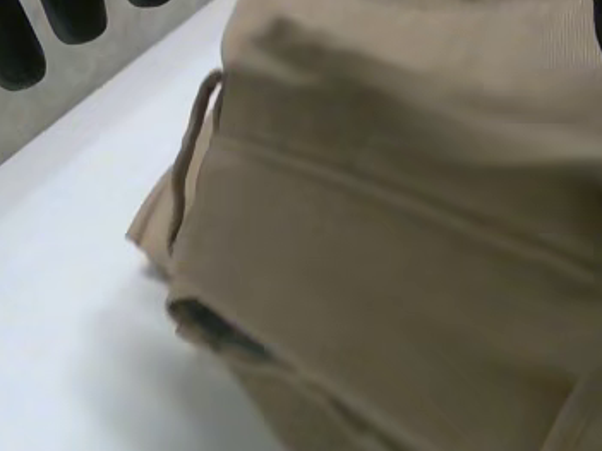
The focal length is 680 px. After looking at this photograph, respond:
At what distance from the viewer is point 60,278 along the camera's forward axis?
0.330 metres

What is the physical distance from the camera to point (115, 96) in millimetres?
582

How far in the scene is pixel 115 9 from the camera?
26.01 inches

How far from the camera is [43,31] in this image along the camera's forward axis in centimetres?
62.0

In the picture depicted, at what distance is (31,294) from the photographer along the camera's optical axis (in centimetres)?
32.8

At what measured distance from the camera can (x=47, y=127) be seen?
25.02 inches

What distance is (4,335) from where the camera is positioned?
11.99 inches

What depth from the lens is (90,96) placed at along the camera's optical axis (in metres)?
0.636

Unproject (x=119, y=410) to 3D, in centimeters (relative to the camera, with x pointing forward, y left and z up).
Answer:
(23.4, 6.4, -6.5)

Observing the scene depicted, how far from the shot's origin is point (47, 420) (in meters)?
0.240

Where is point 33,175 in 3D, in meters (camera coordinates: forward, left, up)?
(0.520, 0.211, 0.039)
